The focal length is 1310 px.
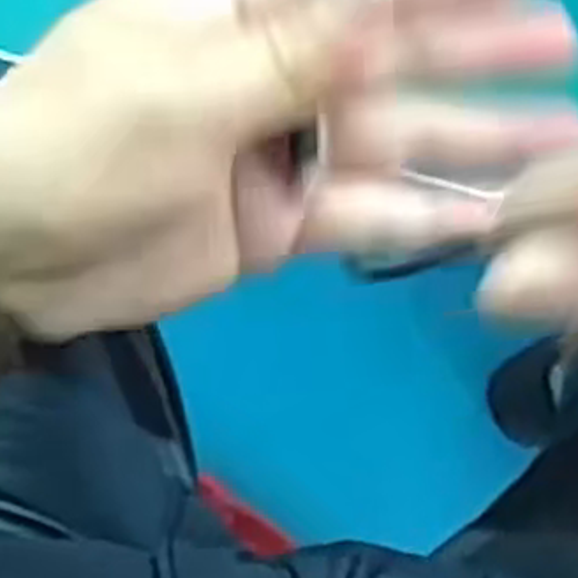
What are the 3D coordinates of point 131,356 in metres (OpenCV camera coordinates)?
(-0.074, 0.032, 0.610)

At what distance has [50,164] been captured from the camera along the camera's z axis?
259 mm

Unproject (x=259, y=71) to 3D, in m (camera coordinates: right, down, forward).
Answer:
(-0.006, -0.044, 0.264)

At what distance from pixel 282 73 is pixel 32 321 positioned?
7.7cm

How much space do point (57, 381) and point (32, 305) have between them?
0.30 metres

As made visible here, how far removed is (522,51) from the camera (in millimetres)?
313

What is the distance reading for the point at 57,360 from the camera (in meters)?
0.58

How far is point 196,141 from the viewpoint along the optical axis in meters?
0.26

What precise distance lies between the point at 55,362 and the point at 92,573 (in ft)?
0.55

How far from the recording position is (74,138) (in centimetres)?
25.7

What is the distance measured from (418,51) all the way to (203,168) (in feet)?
0.22

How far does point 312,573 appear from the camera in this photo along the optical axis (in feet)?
1.48

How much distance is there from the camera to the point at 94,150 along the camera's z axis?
256 millimetres

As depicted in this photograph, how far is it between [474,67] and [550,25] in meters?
0.02

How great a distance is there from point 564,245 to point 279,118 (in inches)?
3.41

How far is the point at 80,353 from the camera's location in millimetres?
591

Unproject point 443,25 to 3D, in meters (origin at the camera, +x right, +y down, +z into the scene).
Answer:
(0.036, -0.061, 0.302)

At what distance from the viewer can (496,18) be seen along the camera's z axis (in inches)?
12.14
